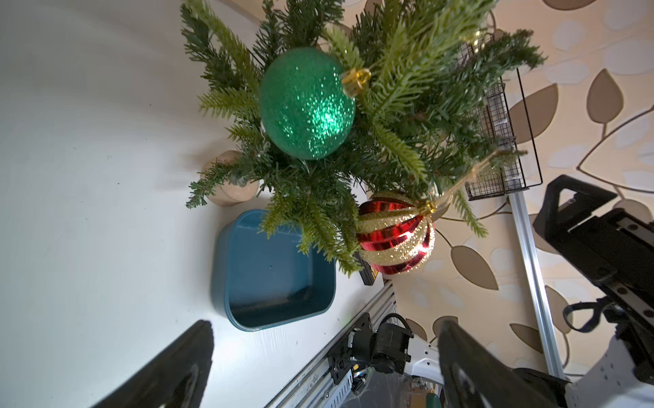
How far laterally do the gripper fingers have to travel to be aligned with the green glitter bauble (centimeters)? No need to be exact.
left: 1 centimeter
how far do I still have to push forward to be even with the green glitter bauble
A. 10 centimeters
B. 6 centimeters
B
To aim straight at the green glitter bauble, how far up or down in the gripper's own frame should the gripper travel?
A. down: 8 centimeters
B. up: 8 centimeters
B
